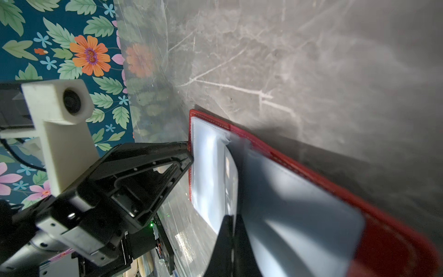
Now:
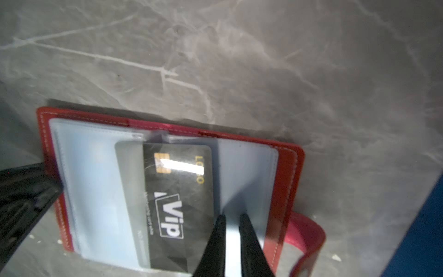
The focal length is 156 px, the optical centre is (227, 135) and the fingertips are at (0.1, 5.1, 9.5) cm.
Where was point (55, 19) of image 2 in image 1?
[205, 64]
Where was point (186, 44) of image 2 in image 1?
[282, 66]
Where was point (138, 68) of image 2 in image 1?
[243, 92]
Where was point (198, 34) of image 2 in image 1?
[296, 53]
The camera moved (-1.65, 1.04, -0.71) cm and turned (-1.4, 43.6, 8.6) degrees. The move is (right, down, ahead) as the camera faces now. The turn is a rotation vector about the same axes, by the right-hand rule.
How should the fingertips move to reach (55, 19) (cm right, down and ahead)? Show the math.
Same point in image 1: (205, 64)
Lens distortion: small
With the camera's turn undone = (205, 64) rotated by (1.4, -43.6, -8.6) degrees = (4, 30)
Disparity in x = 4 - 55 = -51 px
Pixels from centre = 4 - 227 = -223 px
Depth = (focal length × move right - pixels from centre × move ahead) / disparity = (156 × (-1.65) - (-223) × (-0.71)) / (-51) = (-257.4 - 158.33) / (-51) = -415.73 / (-51) = 8.2 cm
Right of the camera ≈ -9.2 cm
Down from the camera ≈ -5.6 cm
From the fingertips = (right, down, depth) - fingertips = (-9.2, -5.6, 8.2) - (0.1, 5.1, 9.5) = (-9.3, -10.7, -1.3) cm
Between the fingers? no
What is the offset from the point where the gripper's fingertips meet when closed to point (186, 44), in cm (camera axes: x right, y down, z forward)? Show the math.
Same point in image 1: (282, 66)
Lens distortion: small
With the camera's turn undone = (282, 66) rotated by (1.4, -43.6, -8.6) degrees = (145, 59)
Disparity in x = 145 - 186 = -41 px
Pixels from centre = 145 - 227 = -82 px
Depth = (focal length × move right - pixels from centre × move ahead) / disparity = (156 × (-1.65) - (-82) × (-0.71)) / (-41) = (-257.4 - 58.22) / (-41) = -315.62 / (-41) = 7.7 cm
Right of the camera ≈ -2.1 cm
Down from the camera ≈ -4.2 cm
From the fingertips = (right, down, depth) - fingertips = (-2.1, -4.2, 7.7) - (0.1, 5.1, 9.5) = (-2.2, -9.3, -1.8) cm
Between the fingers? no
